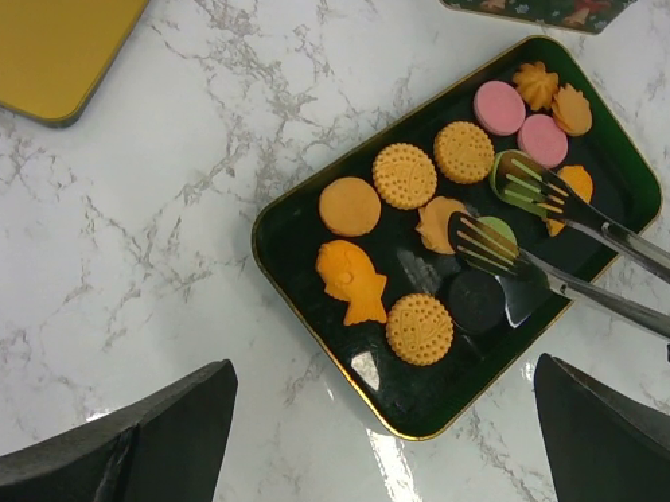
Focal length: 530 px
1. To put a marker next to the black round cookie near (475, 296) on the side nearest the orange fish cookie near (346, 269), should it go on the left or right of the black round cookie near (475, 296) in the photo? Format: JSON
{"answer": "left"}
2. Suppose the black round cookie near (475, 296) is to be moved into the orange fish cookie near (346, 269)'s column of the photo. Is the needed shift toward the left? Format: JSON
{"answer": "yes"}
